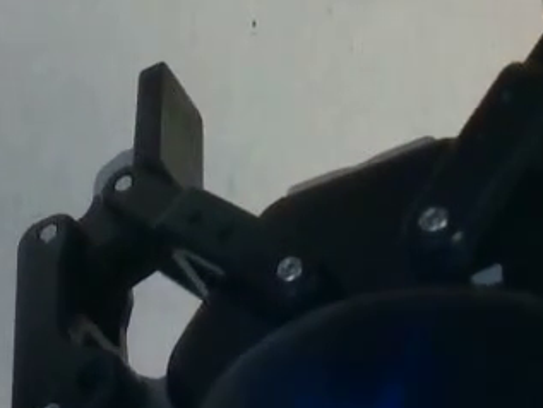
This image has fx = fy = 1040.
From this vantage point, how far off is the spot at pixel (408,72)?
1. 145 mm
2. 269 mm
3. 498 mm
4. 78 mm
3.
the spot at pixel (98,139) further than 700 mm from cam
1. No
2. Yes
1.
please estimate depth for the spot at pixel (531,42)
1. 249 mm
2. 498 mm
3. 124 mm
2.
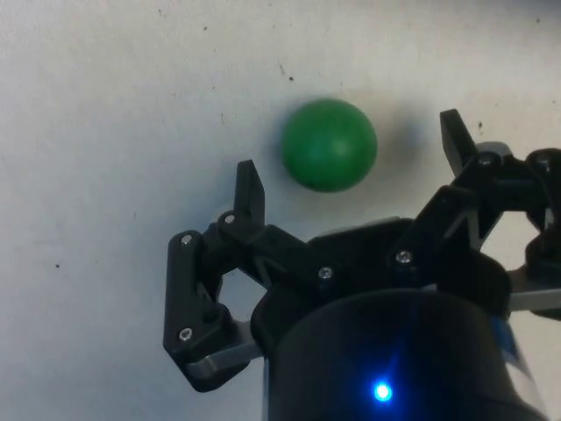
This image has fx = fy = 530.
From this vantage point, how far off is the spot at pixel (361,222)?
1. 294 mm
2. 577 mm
1.
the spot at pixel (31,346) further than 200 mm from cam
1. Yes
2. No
1.
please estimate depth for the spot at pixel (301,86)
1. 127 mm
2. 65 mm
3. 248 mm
3.
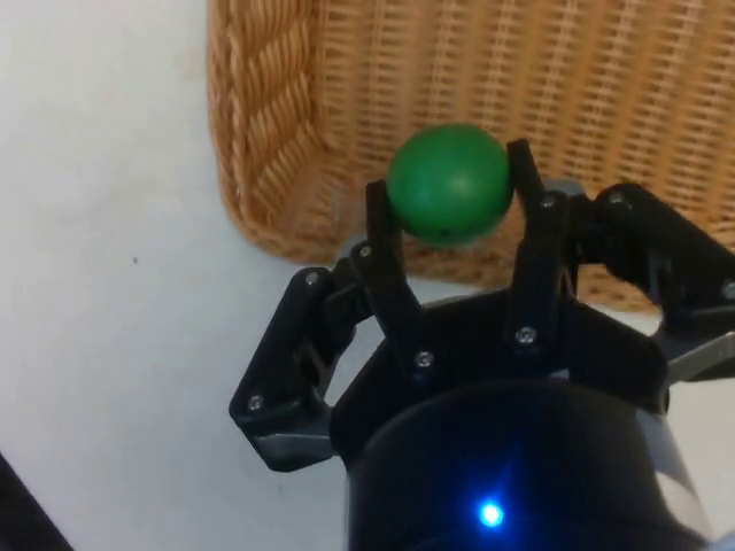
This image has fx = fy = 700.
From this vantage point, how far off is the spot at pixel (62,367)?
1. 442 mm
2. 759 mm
1.
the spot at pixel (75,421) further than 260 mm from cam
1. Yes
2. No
1.
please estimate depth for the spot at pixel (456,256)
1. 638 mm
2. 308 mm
2.
